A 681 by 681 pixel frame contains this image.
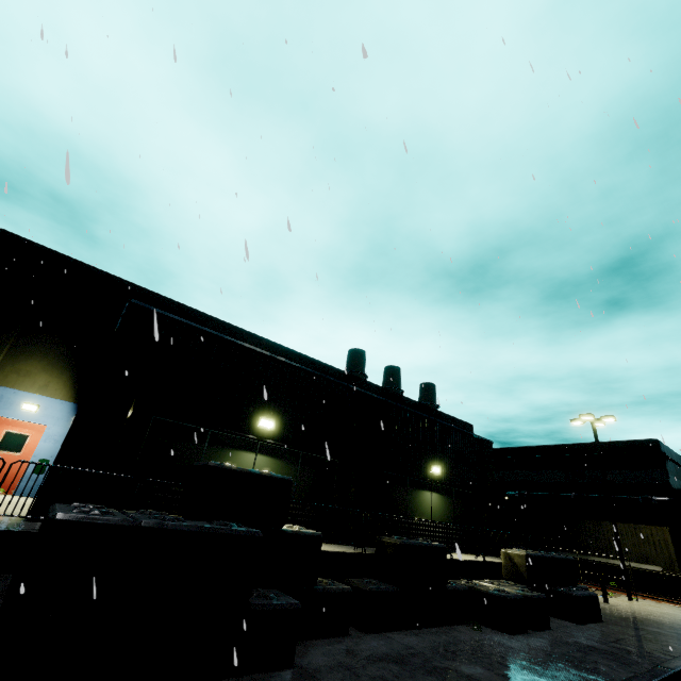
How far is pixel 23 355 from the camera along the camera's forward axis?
1338 cm

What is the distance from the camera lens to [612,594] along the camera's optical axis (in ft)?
65.6

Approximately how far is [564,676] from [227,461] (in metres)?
8.58

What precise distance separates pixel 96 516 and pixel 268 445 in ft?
19.4

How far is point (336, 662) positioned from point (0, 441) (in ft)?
46.2

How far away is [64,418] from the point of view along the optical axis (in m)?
13.6

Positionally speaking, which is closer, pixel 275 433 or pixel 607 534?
pixel 275 433

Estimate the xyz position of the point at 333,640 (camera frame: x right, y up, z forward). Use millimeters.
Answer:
(-139, -6003, 6824)

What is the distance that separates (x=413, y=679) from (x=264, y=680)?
2479mm

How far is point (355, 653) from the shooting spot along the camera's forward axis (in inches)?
248

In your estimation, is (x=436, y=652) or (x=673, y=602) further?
(x=673, y=602)

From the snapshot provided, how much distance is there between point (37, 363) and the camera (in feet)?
44.5

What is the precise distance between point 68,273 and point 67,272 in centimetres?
8

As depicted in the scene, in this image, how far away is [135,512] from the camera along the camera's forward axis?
5.98 meters

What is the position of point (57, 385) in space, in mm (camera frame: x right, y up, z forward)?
(-11415, -1827, 13758)

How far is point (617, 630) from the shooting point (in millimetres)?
11039

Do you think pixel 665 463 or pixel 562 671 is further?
pixel 665 463

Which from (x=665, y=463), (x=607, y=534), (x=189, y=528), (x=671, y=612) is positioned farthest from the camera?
(x=665, y=463)

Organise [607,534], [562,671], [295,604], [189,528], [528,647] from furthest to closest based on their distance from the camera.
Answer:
[607,534], [528,647], [562,671], [295,604], [189,528]

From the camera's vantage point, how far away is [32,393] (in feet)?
43.4

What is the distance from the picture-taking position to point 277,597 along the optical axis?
5.92 meters

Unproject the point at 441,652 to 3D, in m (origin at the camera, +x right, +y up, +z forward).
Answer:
(2.05, -6.36, 6.93)

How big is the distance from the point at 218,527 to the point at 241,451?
441 cm
